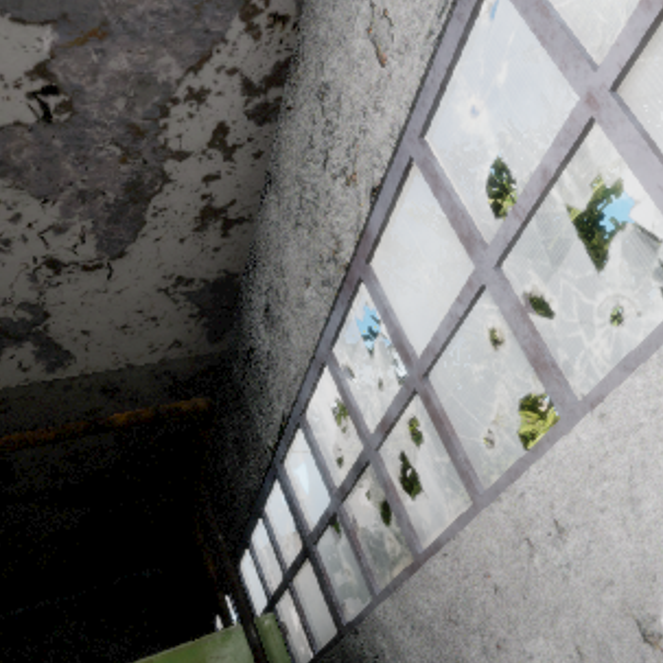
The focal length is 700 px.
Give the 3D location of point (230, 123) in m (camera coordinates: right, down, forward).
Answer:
(-0.89, -1.88, 7.03)

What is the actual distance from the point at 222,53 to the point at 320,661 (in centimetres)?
717

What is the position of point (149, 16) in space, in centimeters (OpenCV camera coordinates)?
(-134, -236, 595)

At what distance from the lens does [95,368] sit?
370 inches

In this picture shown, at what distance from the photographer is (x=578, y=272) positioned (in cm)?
848

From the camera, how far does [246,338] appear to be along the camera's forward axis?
928 centimetres

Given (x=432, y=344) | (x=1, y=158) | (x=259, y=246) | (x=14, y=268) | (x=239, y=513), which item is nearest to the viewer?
(x=432, y=344)

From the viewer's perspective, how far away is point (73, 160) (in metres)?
6.75

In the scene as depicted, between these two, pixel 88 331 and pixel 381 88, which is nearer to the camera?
pixel 381 88

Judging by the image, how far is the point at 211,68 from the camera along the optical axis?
256 inches

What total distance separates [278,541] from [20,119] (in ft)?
20.6

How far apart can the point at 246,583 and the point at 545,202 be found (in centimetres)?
992

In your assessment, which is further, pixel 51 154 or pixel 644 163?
pixel 51 154

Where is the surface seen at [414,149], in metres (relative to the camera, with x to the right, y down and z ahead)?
(0.62, -1.25, 5.16)

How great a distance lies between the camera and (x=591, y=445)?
3.83 metres

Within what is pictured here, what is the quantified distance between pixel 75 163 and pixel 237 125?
1.49m

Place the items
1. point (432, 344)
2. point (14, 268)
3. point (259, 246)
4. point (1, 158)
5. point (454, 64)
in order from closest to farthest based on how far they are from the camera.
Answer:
1. point (454, 64)
2. point (432, 344)
3. point (1, 158)
4. point (14, 268)
5. point (259, 246)

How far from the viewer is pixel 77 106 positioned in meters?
6.34

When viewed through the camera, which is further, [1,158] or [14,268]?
[14,268]

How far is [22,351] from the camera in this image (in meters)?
8.60

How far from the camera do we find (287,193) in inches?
286

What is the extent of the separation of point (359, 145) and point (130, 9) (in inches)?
77.5

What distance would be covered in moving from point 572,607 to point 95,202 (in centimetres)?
567
